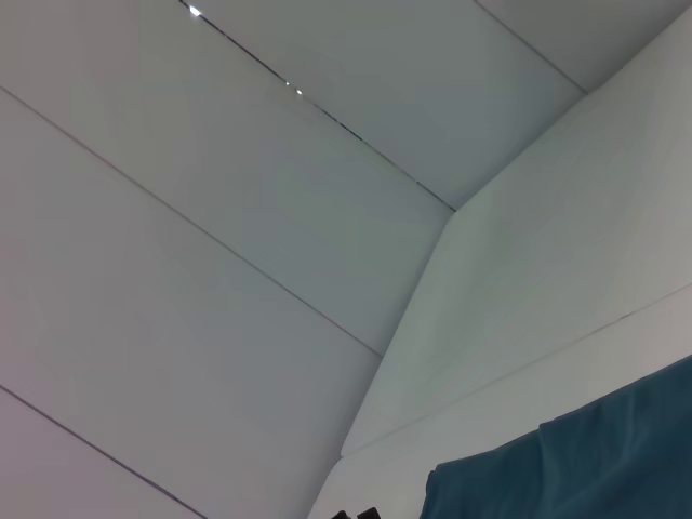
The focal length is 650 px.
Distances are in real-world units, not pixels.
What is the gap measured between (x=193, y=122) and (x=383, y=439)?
67.2 centimetres

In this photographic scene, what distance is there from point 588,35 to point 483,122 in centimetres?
24.1

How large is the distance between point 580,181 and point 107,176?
0.742 metres

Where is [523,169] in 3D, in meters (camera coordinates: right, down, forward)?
(0.298, -0.162, 1.143)

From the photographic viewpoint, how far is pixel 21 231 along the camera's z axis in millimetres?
1002

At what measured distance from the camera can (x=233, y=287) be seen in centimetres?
110.9

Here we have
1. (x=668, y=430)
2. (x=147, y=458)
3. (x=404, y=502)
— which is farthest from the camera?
(x=147, y=458)

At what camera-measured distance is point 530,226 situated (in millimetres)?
921

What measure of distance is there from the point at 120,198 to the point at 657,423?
35.49 inches

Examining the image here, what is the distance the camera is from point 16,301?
3.147 ft

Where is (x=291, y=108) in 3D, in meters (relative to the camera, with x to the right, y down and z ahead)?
(-0.122, -0.308, 1.314)

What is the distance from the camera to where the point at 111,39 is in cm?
119.5

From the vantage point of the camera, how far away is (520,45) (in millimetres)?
1060

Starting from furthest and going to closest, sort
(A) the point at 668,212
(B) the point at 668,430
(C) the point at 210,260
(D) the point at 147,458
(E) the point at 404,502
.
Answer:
(C) the point at 210,260 → (D) the point at 147,458 → (E) the point at 404,502 → (A) the point at 668,212 → (B) the point at 668,430

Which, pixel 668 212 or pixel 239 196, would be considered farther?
pixel 239 196

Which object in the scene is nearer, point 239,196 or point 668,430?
point 668,430

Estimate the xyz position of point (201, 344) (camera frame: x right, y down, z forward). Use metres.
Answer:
(-0.240, 0.131, 1.046)

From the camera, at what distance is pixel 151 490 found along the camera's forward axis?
93.2cm

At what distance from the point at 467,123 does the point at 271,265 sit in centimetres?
44.3

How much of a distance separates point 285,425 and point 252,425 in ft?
0.183

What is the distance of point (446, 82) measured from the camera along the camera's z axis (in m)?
1.160

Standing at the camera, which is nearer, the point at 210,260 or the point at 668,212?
the point at 668,212

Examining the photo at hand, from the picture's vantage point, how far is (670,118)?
0.739 m
